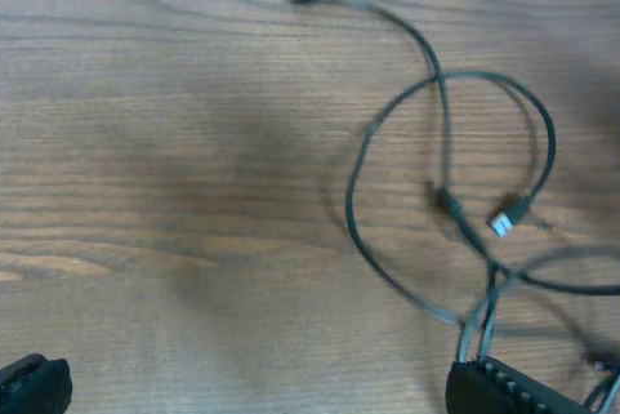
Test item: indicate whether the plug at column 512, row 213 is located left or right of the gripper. The plug at column 512, row 213 lies to the gripper's right.
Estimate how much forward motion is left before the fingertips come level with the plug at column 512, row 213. Looking down the gripper's axis, the fingertips are behind the plug at column 512, row 213 by 8.4 in.
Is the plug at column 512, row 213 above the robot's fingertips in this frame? Yes.
